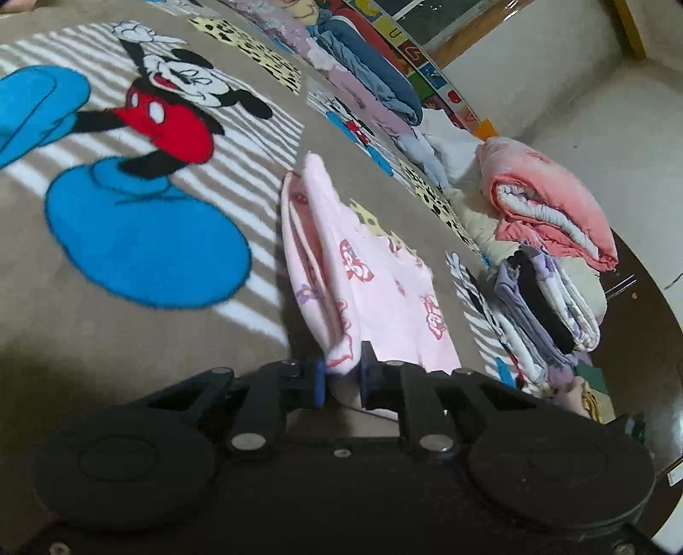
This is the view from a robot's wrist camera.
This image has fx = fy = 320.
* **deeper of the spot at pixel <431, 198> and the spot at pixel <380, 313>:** the spot at pixel <431, 198>
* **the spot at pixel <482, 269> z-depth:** 74.2 centimetres
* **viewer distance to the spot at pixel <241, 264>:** 16.1 centimetres
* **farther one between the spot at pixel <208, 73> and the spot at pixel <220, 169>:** the spot at pixel <208, 73>
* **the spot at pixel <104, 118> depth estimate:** 13.4 centimetres
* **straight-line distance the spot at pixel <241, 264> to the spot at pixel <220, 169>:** 8.0 centimetres
